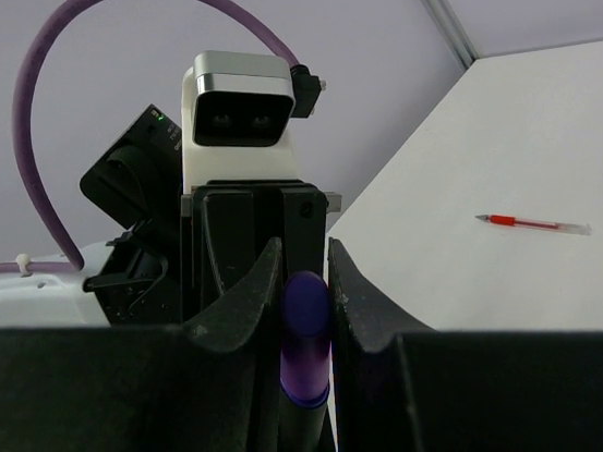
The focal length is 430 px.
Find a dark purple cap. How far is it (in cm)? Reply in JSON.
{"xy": [305, 356], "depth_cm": 11.0}
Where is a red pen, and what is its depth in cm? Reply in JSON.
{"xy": [492, 218], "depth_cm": 52.4}
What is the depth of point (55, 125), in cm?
59.5
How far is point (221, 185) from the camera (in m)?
0.193
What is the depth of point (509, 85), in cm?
71.1
